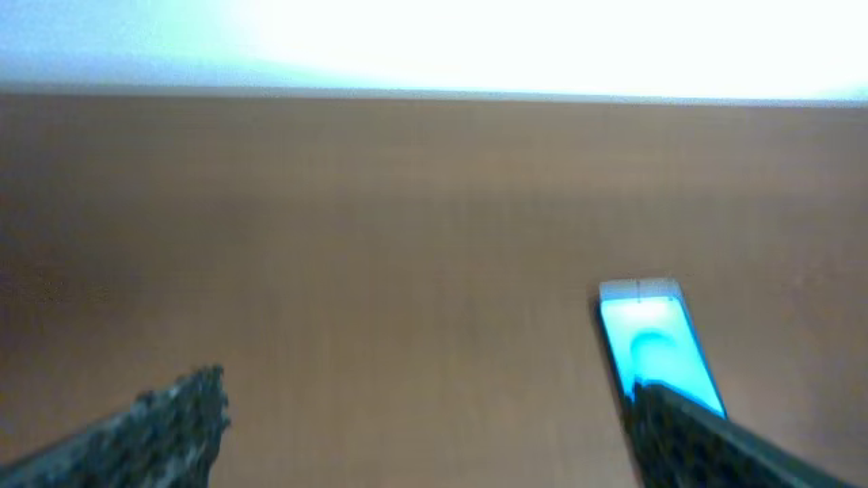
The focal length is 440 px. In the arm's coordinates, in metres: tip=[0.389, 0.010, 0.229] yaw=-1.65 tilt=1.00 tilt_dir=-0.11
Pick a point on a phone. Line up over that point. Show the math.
Phone: pixel (653, 340)
Where the gripper would land: (412, 476)
Error right in the picture ≈ 0.191 m
Error up in the picture ≈ 0.099 m
Picture right, in the arm's axes = (cos(yaw), sin(yaw)) = (cos(-1.65), sin(-1.65)) = (-0.079, -0.997)
Picture up, in the arm's axes = (-sin(yaw), cos(yaw)) = (0.997, -0.079)
Move = error right × picture right + error up × picture up = 0.191 × (-0.079, -0.997) + 0.099 × (0.997, -0.079) = (0.084, -0.198) m
New position = tip + move = (0.389, 0.010) + (0.084, -0.198) = (0.473, -0.188) m
Distance to move = √(0.084² + (-0.198)²) = 0.215 m
Lined up before moving (within 0.02 m)? 0.215 ≥ 0.02, so no
